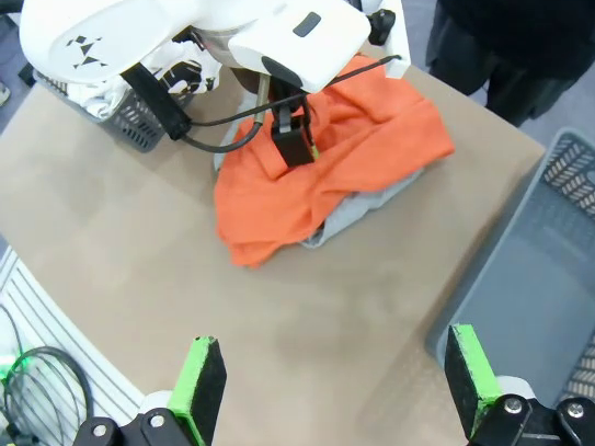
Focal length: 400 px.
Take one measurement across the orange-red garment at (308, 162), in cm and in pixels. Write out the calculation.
Real span ≈ 28.2 cm
Edge pixels: (218, 216), (422, 96)
Span in the image = √((422 - 218)² + (216 - 96)²) = 237 px
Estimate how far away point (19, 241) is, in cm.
49.4
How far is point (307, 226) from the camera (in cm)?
43.0
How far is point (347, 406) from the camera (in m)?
0.455
